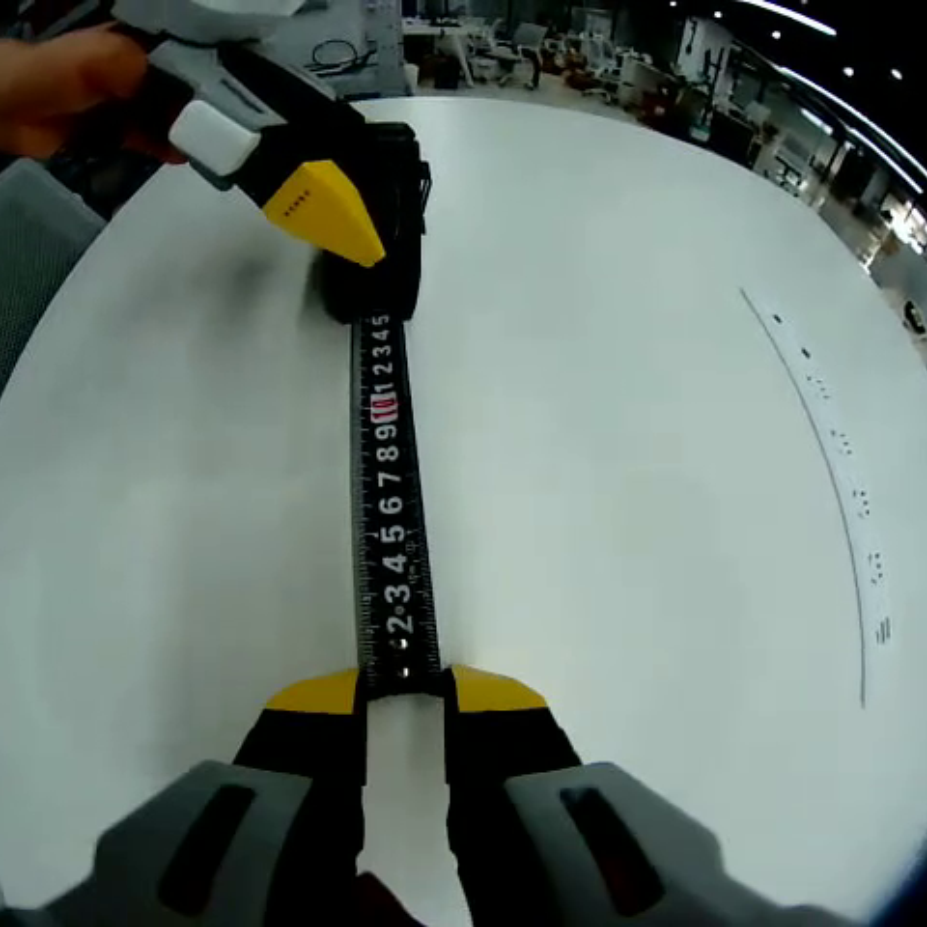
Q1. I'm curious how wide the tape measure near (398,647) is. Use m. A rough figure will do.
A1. 0.02 m

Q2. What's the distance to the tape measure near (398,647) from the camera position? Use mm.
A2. 112 mm

